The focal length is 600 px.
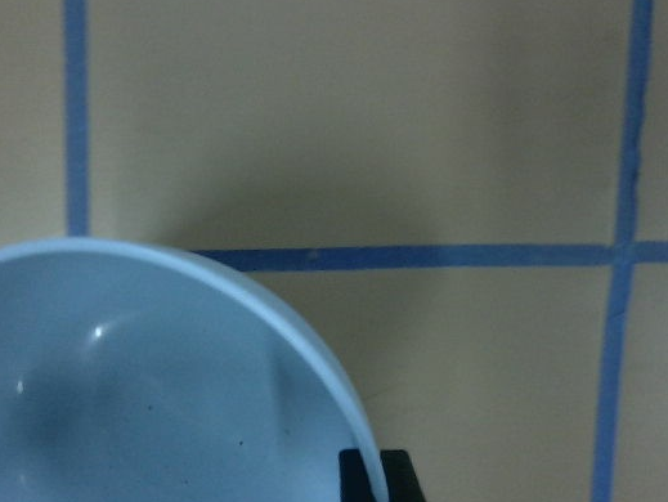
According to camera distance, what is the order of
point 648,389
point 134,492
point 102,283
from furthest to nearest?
point 648,389 > point 134,492 > point 102,283

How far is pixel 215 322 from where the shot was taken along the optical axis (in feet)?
0.596

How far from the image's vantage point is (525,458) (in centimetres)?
27.0

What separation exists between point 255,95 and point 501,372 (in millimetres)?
162

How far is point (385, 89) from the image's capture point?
254 mm

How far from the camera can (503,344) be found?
265 mm

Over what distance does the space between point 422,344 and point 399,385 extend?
0.021 meters

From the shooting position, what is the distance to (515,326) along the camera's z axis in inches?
10.43

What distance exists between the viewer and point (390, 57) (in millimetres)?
253

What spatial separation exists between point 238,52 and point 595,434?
23.2 cm

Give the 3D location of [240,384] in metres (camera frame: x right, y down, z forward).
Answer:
(-0.030, 0.042, 0.187)

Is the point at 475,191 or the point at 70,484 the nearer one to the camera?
the point at 70,484

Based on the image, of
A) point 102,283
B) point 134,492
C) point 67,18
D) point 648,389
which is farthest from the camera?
point 648,389

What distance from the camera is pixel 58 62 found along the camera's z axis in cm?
24.5

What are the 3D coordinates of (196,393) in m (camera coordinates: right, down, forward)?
(-0.044, 0.046, 0.190)

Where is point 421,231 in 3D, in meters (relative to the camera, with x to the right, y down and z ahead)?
(0.038, -0.009, 0.259)

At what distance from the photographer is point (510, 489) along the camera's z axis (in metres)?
0.271

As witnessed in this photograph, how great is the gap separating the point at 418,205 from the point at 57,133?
0.154 metres

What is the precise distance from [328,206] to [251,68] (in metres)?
0.065

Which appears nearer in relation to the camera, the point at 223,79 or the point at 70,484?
the point at 70,484

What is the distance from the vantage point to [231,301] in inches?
6.96

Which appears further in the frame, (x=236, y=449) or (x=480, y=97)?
(x=480, y=97)

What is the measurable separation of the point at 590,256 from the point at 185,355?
181 mm
